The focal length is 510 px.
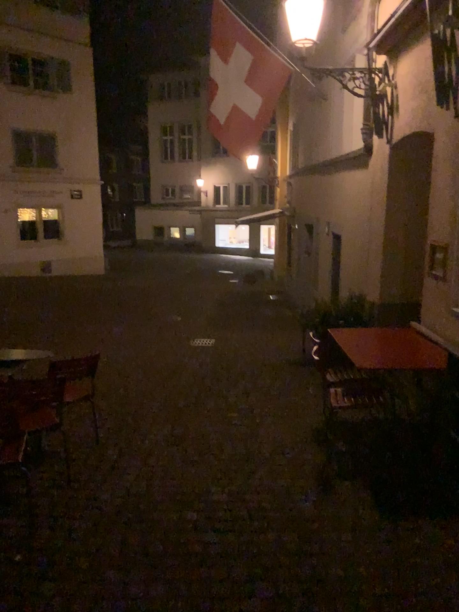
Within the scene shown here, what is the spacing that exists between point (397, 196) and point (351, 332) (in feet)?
4.61

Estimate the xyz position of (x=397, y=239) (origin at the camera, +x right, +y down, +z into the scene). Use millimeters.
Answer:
(1620, -579, 4891)

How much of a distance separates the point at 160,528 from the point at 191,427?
5.01ft

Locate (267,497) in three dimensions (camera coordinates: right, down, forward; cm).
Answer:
(24, 120, 309)

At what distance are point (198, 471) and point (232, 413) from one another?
119 centimetres

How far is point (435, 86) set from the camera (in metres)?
3.94

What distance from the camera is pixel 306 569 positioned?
7.89ft

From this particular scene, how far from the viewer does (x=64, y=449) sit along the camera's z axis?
12.6 ft

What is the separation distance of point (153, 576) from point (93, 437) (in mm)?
1889

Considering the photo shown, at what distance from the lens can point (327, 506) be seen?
9.72ft

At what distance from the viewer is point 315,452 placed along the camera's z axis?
3.74 m

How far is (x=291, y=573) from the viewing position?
7.79 feet

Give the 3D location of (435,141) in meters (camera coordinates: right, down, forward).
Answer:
(1.77, -1.35, 4.34)

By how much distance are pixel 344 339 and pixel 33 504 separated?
271 centimetres

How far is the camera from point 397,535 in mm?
2664

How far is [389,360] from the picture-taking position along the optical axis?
12.6ft

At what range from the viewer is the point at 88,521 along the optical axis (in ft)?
9.42
